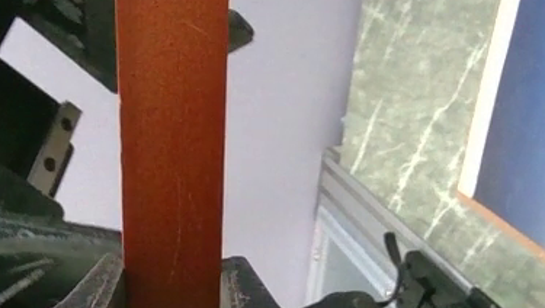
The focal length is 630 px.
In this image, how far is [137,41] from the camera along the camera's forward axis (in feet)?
0.377

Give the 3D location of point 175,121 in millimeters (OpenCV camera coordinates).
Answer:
(-19, -6, 120)

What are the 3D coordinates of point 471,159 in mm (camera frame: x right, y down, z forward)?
(158, 5, 527)

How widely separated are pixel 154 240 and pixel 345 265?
628 millimetres

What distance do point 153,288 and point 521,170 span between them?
0.404m

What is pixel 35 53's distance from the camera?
23.09 inches

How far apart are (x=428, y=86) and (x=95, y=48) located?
399mm

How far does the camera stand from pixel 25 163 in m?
0.240

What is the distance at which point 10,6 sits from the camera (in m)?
0.230

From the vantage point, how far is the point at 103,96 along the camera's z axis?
0.633 meters

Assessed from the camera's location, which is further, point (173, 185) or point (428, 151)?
point (428, 151)

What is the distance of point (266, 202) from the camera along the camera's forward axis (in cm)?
76.6

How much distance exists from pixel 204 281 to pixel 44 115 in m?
0.153

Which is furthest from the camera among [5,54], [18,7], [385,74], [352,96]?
[352,96]

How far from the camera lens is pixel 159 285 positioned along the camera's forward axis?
5.10 inches

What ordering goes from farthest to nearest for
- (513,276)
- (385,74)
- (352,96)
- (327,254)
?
(327,254) > (352,96) > (385,74) > (513,276)

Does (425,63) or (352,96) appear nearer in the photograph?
(425,63)

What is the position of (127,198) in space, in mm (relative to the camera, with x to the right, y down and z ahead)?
(-29, 9, 124)

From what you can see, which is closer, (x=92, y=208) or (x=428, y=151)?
(x=428, y=151)

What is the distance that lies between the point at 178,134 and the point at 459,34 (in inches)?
17.98

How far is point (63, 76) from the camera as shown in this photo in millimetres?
607

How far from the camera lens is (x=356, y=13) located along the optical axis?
0.705 meters
